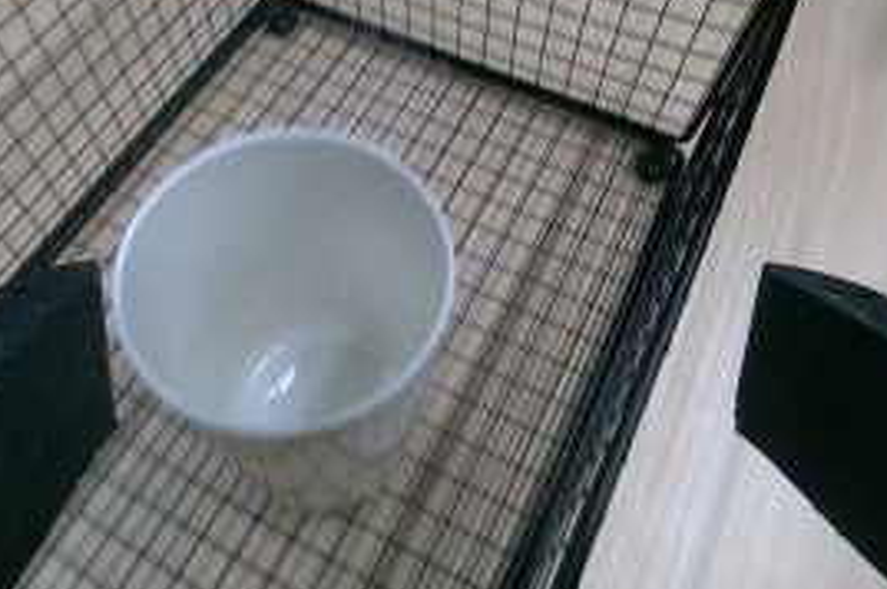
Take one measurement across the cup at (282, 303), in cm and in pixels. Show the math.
True size ≈ 7.4 cm
Edge pixels: (214, 440), (362, 144)
Size in pixels = √((362 - 214)² + (440 - 144)²) = 331 px
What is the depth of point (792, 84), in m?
0.32
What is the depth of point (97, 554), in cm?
22.5
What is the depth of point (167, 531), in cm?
22.8
